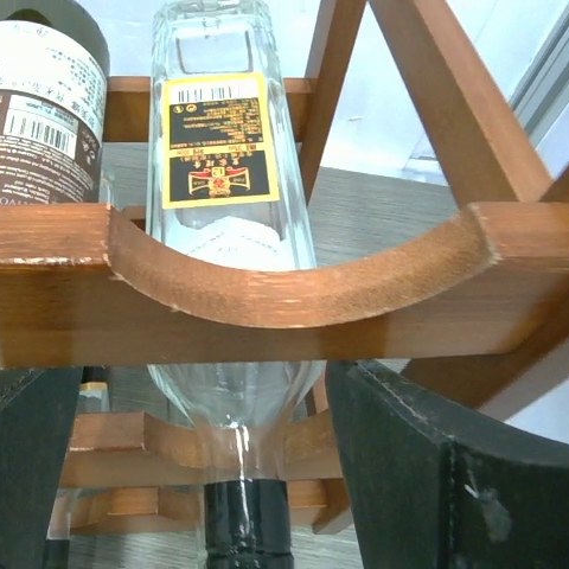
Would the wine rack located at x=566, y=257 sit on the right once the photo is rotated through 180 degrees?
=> no
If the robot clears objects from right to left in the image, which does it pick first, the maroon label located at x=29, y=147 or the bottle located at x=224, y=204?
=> the bottle
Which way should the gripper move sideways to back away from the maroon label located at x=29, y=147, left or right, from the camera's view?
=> right
